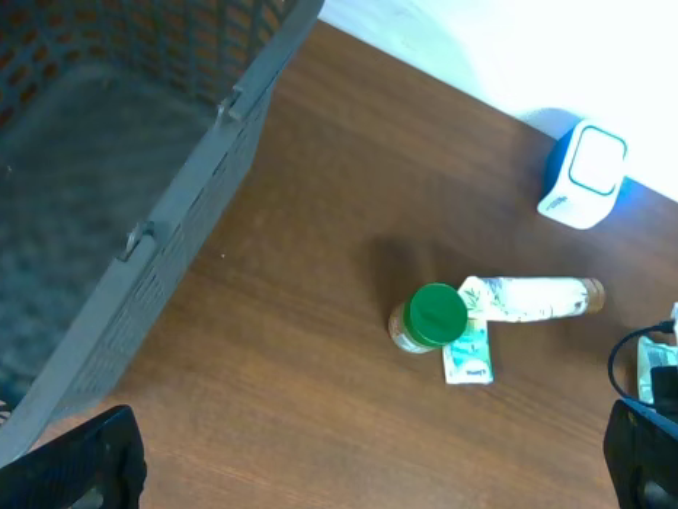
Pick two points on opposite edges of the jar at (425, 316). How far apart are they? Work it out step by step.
Real size ~ 6.1 cm
Edges: (412, 297), (445, 345)
Size in pixels = sqrt((445 - 412)**2 + (345 - 297)**2) = 58 px
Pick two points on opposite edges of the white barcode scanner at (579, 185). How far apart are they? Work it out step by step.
Real size ~ 13.7 cm
Edges: (566, 223), (600, 127)
Size in pixels = sqrt((600 - 566)**2 + (223 - 127)**2) = 102 px
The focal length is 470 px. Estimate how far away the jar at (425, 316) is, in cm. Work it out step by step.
Distance = focal length * real size / size in pixels = 470 * 6.1 / 58 = 49.4 cm
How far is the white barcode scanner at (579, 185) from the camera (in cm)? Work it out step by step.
Distance = focal length * real size / size in pixels = 470 * 13.7 / 102 = 63.1 cm
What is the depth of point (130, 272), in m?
0.247
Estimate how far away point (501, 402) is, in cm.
57.8
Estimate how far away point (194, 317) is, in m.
0.517
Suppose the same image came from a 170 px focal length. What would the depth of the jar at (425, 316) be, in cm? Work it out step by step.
Distance = focal length * real size / size in pixels = 170 * 6.1 / 58 = 17.9 cm
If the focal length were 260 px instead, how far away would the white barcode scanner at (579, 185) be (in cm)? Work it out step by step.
Distance = focal length * real size / size in pixels = 260 * 13.7 / 102 = 34.9 cm
